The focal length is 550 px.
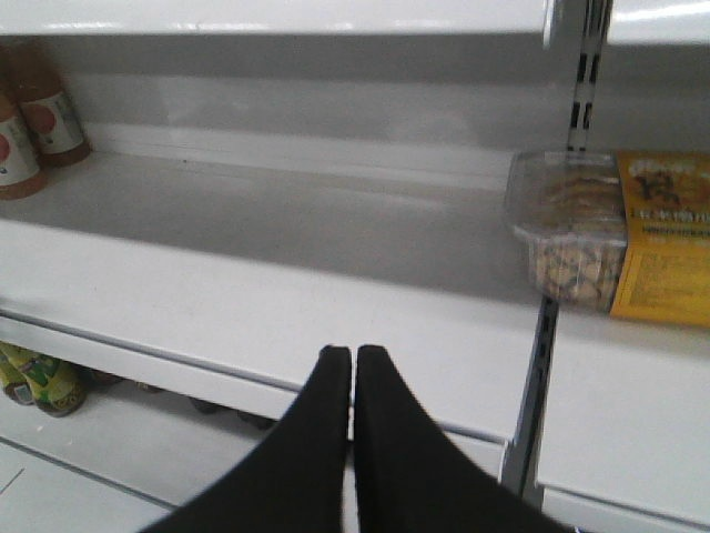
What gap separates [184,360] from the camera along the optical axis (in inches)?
18.60

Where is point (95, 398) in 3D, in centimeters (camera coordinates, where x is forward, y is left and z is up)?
(84.8, 40.0, -22.7)

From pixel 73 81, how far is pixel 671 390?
0.85 m

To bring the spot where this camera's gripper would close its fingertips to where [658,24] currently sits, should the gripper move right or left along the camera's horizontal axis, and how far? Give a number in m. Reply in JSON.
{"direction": "right", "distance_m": 0.094}

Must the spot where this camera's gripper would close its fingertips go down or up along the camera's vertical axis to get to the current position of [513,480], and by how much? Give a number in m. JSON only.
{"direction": "down", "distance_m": 0.120}

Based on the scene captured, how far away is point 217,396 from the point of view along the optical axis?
457 mm

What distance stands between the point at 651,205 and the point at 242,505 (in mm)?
422

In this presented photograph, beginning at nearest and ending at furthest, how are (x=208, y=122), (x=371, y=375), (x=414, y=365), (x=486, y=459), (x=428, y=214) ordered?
(x=371, y=375) < (x=486, y=459) < (x=414, y=365) < (x=428, y=214) < (x=208, y=122)

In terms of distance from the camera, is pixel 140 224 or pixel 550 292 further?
pixel 140 224

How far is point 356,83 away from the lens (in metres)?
0.64

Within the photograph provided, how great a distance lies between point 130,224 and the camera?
67.7 cm

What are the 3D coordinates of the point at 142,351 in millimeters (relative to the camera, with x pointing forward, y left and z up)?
(489, 189, -90)

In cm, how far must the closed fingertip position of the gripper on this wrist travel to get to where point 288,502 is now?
5.8

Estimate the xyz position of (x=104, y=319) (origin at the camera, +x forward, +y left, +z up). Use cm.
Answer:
(52.3, 23.9, -6.6)

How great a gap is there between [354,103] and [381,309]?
283 mm

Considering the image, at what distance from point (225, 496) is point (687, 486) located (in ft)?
1.16

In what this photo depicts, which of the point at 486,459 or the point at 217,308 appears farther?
the point at 217,308

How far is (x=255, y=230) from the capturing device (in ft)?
2.08

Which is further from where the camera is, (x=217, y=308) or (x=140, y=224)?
(x=140, y=224)

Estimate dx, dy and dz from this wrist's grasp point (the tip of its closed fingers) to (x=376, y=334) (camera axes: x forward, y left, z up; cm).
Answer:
(34.5, -1.7, -4.2)

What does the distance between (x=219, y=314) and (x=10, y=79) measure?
524mm

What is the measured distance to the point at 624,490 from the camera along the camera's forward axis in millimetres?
328

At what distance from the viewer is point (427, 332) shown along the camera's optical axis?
0.46 metres

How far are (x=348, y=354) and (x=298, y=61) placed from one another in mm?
598

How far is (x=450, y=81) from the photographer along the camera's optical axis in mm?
594

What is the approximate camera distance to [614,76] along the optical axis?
52.9 cm

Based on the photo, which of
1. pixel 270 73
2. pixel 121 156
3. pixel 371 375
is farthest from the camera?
pixel 121 156
